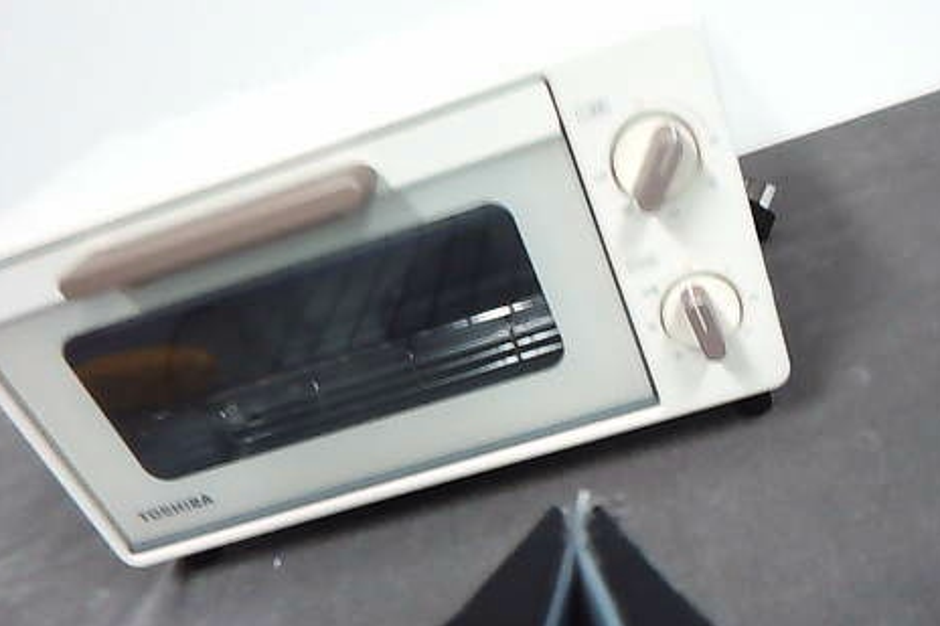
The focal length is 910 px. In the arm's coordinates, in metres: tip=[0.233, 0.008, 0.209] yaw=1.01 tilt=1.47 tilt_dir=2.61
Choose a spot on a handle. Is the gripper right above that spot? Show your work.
Handle: pixel (138, 262)
Going straight down, the gripper lands: below the image
Error right in the image ≈ -0.181 m
Error up in the image ≈ 0.234 m
Image right, in the arm's axes = (cos(yaw), sin(yaw)) = (cos(1.01), sin(1.01)) = (0.532, 0.847)
Image up, in the arm's axes = (-sin(yaw), cos(yaw)) = (-0.847, 0.532)
Move = error right × image right + error up × image up = -0.181 × (0.532, 0.847) + 0.234 × (-0.847, 0.532) = (-0.294, -0.029) m
Target = tip + move = (0.233, 0.008) + (-0.294, -0.029) = (-0.061, -0.021) m
Length of the move = √((-0.294)² + (-0.029)²) = 0.295 m
Lined up (within 0.02 m)? 0.295 ≥ 0.02, so no
